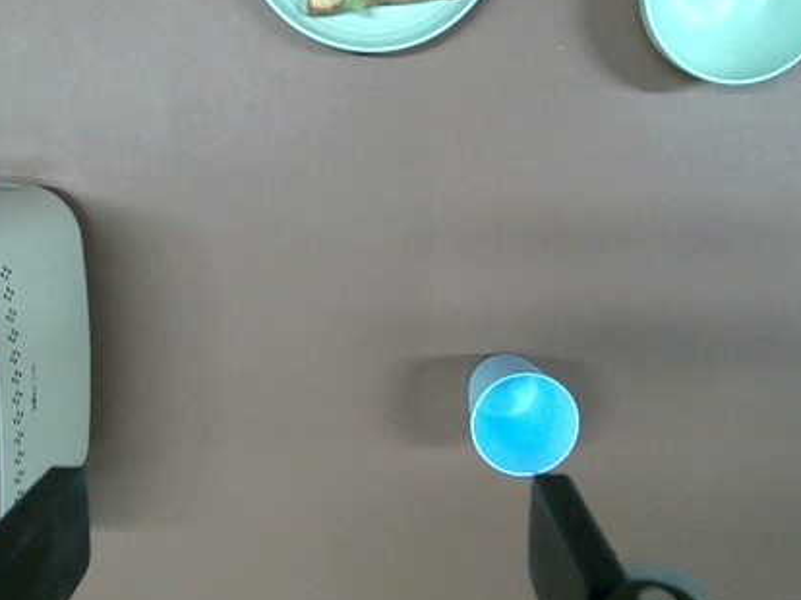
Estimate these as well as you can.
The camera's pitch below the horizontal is 77 deg.
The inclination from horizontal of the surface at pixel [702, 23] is 7 deg.
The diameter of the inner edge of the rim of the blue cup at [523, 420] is 7 cm.
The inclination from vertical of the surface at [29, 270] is 1 deg.
